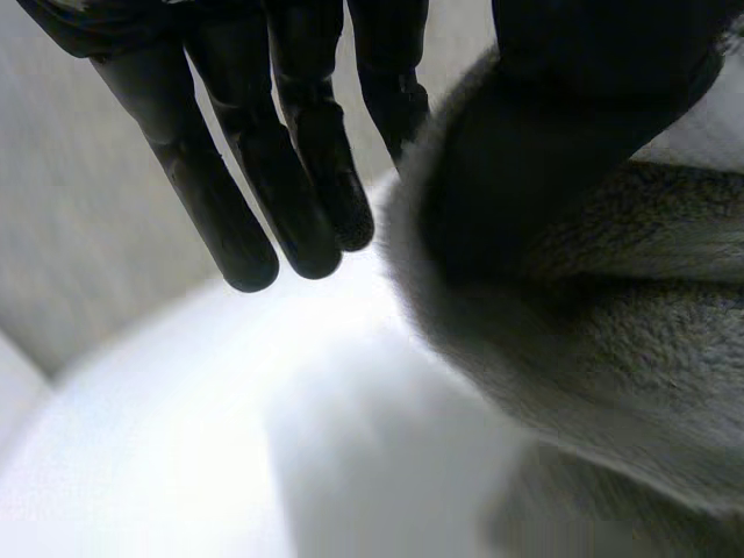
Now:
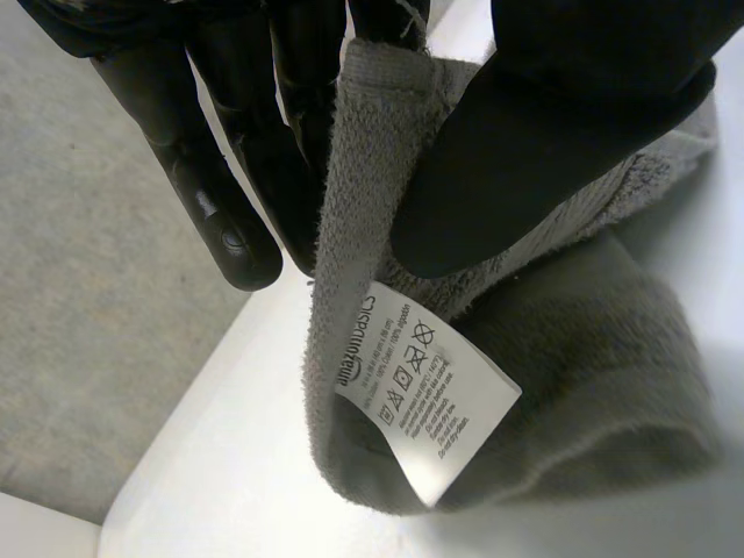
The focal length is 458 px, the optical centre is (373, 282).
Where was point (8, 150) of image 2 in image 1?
out of view
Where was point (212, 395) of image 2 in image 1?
[225, 309]
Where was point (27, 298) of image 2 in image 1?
[84, 124]
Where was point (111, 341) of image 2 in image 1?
[146, 208]
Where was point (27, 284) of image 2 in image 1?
[90, 110]
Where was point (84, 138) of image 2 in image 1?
out of view
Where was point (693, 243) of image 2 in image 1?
out of view
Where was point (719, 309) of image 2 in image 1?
out of view
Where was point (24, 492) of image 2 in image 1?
out of view
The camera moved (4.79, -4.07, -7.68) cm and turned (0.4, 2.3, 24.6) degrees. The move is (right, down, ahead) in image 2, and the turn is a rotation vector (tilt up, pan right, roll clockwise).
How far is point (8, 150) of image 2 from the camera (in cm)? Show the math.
In image 1: out of view, so can't triangulate
Depth by eye ~ 58.5 cm
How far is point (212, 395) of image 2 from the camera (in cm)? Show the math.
In image 1: (225, 309)
Lens distortion: small
Without the rotation = (225, 309) rotated by (-0.4, -2.3, -24.6) degrees = (231, 376)
Disparity in x = 231 - 212 = 19 px
Pixels from centre = 231 - 373 = -142 px
Depth = (focal length * move right - pixels from centre * move ahead) / disparity = (458 * 4.79 - (-142) * (-7.68)) / 19 = (2193.82 - 1090.56) / 19 = 1103.26 / 19 = 58.1 cm
